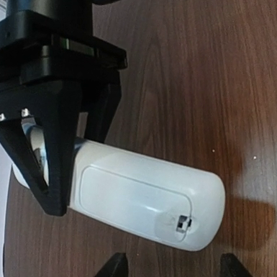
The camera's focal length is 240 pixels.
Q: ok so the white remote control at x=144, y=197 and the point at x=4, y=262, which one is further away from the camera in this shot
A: the point at x=4, y=262
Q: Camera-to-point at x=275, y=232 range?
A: ~167 mm
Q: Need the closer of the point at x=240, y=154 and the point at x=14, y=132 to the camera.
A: the point at x=14, y=132
